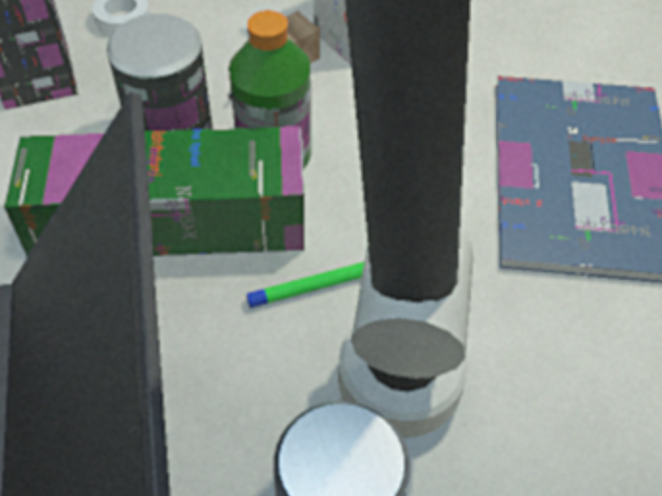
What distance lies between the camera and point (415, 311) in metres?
0.47

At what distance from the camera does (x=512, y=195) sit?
2.271ft

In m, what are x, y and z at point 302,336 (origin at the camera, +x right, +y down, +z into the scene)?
(-0.021, 0.065, 0.625)

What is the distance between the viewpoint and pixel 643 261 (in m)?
0.66

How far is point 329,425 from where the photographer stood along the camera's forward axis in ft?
1.52

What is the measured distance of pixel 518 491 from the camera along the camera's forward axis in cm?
55.9

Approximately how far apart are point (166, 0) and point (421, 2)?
59.9 cm

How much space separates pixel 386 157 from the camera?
0.39 metres

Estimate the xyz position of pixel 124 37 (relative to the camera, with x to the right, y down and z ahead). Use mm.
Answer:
(-161, -164, 655)

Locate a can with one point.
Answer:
(163, 72)

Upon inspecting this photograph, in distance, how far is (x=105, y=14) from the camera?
2.666 feet

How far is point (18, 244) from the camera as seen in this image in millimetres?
671
